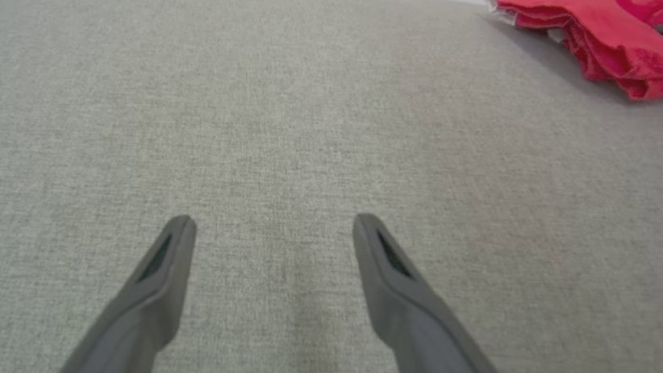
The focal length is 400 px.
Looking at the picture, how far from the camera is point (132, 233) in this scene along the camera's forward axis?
0.142 m

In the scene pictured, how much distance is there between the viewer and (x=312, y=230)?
6.28 inches

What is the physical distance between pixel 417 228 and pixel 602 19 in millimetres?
215

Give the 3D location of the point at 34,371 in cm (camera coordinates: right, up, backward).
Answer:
(-9.2, -5.8, -10.7)

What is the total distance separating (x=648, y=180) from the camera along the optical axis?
22.4cm

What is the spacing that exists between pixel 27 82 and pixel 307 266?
0.181 meters

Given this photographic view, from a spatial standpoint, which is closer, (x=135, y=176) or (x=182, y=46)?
(x=135, y=176)

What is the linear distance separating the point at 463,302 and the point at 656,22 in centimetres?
28.0

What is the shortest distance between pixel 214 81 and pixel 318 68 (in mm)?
64

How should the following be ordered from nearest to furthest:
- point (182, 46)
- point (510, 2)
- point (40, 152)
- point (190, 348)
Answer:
point (190, 348)
point (40, 152)
point (182, 46)
point (510, 2)

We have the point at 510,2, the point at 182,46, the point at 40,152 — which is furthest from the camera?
the point at 510,2

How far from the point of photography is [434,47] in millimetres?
287

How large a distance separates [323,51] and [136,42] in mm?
117

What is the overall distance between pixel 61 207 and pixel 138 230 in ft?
0.110

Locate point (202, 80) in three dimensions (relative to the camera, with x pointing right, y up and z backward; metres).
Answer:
(-0.070, 0.059, -0.212)

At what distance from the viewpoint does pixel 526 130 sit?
23.2cm

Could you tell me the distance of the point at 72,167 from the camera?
0.509 feet

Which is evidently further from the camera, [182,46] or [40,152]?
[182,46]

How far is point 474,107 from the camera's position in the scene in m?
0.237

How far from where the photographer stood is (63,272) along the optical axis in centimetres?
12.6

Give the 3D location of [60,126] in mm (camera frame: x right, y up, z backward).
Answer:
(-127, 29, -170)

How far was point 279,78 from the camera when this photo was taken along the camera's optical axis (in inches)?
8.86

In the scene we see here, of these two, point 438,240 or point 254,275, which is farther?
point 438,240
